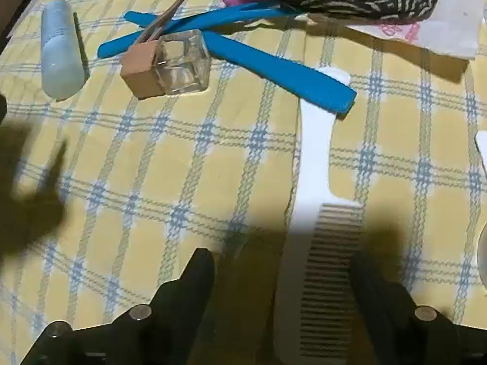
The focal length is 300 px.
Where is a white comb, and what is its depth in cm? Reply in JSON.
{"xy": [313, 299], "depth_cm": 11.7}
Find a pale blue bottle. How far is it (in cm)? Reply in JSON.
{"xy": [63, 75], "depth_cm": 15.5}
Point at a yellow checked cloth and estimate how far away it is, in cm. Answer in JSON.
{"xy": [158, 179], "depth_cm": 13.4}
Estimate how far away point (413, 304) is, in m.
0.080
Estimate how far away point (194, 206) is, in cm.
13.0
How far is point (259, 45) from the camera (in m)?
0.159
